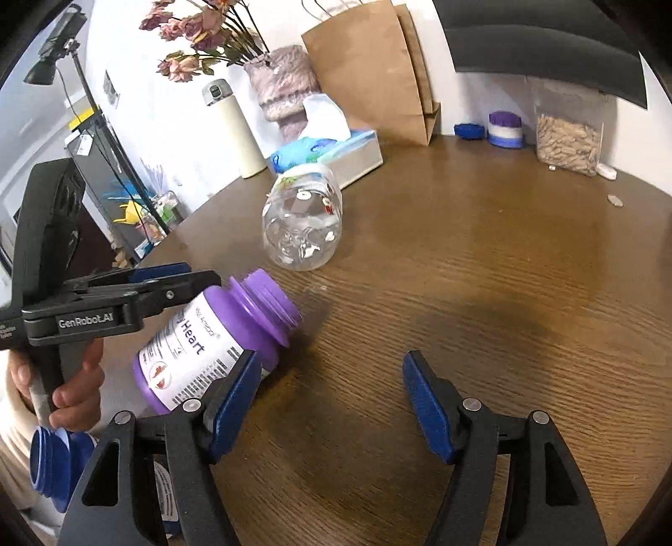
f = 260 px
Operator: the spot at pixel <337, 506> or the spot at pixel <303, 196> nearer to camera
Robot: the spot at pixel <337, 506>
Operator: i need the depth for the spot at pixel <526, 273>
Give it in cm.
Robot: 14.2 centimeters
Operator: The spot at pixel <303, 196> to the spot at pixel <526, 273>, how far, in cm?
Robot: 17.0 centimeters
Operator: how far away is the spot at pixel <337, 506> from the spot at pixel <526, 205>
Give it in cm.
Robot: 27.5 centimeters
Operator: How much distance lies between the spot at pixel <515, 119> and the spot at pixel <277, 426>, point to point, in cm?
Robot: 46.7 centimeters
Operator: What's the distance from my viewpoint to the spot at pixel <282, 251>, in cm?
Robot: 19.8 centimeters
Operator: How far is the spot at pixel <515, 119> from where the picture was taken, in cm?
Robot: 25.3 centimeters
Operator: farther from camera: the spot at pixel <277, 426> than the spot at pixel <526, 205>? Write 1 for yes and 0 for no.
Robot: 0
